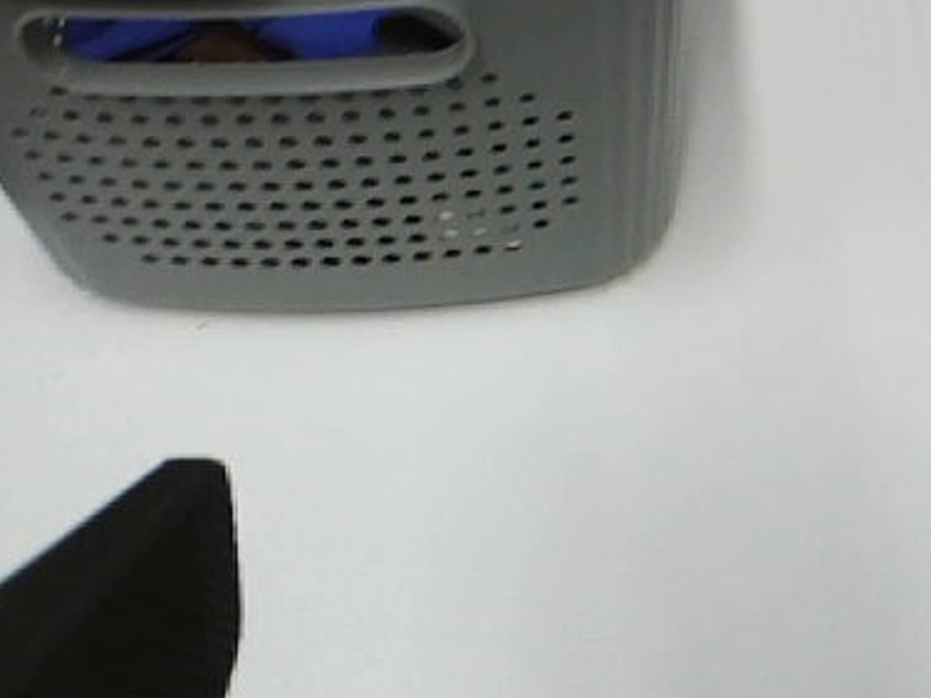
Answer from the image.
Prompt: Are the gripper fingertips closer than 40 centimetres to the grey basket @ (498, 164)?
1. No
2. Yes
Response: 2.

